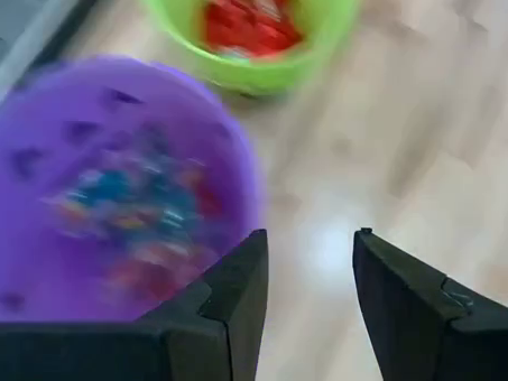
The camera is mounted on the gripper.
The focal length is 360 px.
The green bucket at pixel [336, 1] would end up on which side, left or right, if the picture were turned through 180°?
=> Left.
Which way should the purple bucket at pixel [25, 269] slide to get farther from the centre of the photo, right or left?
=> Left.
